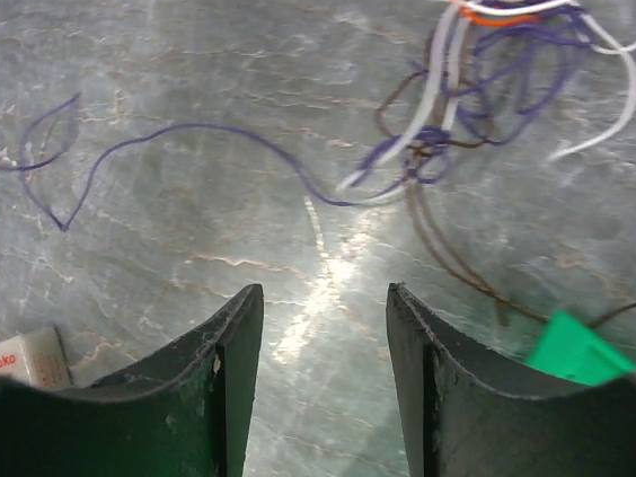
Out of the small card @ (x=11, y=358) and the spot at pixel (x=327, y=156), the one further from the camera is the small card @ (x=11, y=358).
